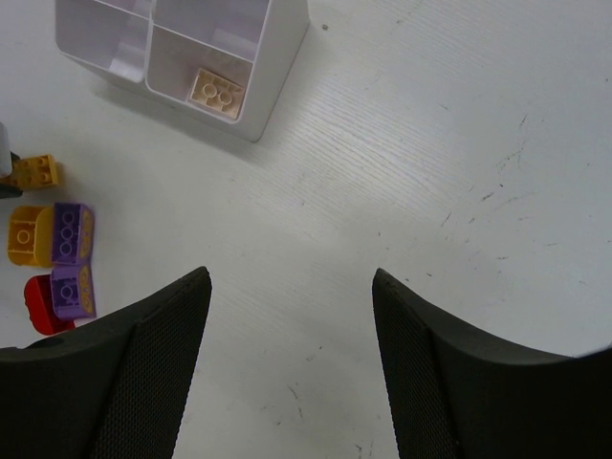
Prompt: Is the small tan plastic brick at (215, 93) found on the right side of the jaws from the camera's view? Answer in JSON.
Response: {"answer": false}

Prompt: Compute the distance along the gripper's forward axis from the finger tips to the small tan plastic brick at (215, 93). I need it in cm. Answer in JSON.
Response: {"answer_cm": 25.7}

